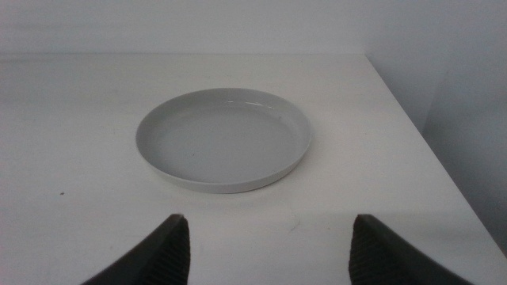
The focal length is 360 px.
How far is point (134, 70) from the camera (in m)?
0.561
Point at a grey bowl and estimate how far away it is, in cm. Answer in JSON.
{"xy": [224, 138], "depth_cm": 40.8}
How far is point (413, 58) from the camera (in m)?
0.627
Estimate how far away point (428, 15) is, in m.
0.584
